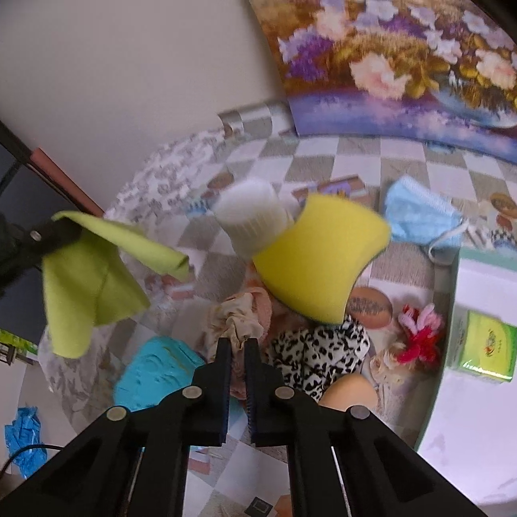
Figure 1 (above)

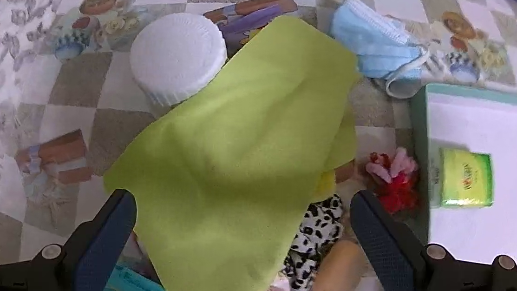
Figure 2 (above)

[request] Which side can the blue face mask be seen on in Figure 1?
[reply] right
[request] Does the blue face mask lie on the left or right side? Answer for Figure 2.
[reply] right
